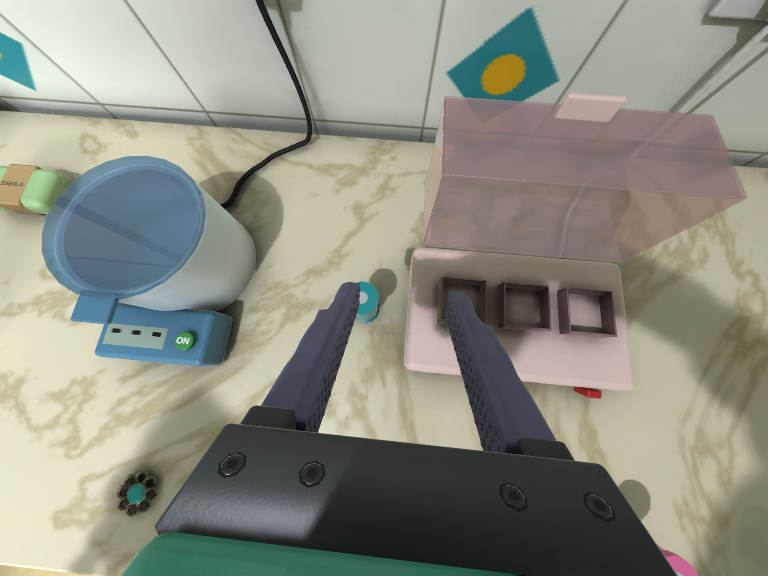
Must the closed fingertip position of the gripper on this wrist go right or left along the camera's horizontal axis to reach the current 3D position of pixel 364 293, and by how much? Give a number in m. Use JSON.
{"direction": "left", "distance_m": 0.030}

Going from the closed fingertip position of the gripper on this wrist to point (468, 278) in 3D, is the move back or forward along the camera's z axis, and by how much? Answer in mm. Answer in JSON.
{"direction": "forward", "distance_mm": 100}

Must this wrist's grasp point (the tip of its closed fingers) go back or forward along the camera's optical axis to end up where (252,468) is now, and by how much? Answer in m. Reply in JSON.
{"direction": "back", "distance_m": 0.117}

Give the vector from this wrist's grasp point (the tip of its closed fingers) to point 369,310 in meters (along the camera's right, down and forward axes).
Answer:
(-0.025, 0.014, 0.086)

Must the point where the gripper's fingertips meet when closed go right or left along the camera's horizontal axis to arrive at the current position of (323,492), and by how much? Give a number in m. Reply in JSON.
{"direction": "left", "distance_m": 0.022}

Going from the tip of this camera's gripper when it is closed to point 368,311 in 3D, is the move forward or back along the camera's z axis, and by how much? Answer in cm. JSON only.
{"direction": "forward", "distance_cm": 8.6}

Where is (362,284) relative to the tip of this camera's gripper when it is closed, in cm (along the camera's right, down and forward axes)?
(-3.2, -1.0, 9.2)

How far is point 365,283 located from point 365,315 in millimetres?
37

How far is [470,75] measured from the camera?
0.295 meters

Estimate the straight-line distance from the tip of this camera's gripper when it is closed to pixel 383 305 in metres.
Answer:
0.151

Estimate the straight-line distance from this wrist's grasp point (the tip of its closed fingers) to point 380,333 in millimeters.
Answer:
150

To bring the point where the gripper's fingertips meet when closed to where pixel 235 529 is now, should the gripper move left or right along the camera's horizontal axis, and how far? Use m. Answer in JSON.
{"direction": "left", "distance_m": 0.035}

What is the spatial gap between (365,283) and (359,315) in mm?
38

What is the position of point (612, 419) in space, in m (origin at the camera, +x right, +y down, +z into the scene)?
(0.239, 0.138, 0.287)

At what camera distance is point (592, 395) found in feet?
0.870

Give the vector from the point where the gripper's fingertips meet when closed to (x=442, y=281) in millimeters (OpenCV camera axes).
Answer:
(45, -13, 99)

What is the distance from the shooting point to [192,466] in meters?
0.277

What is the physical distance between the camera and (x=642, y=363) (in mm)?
301

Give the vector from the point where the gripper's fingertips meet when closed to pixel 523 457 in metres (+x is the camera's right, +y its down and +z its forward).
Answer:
(0.017, 0.028, -0.111)

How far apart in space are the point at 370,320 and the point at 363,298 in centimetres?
5.9
